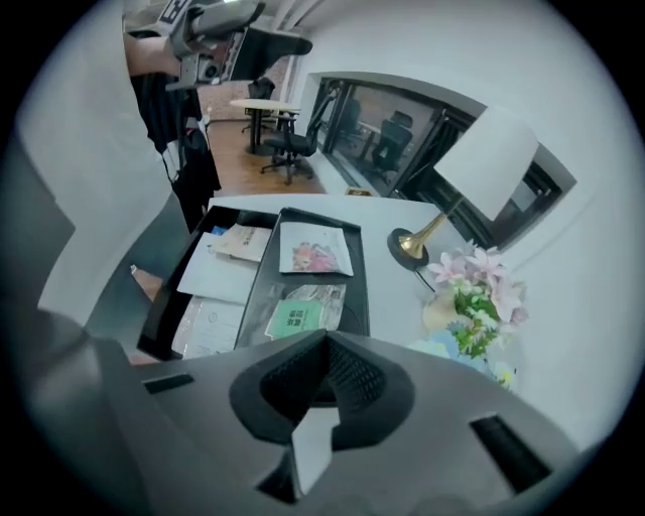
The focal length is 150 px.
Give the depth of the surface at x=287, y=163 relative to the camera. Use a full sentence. From the viewpoint of this photo, the surface at x=287, y=163 is 1.59 meters away.
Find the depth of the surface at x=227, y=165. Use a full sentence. Relative to the camera, the surface at x=227, y=165 sits at a depth of 1.49 meters.
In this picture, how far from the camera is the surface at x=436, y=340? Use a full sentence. The z-distance from the camera to the surface at x=436, y=340 is 0.12 meters.
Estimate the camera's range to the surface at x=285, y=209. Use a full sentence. The distance from the camera to the surface at x=285, y=209 is 0.23 meters.
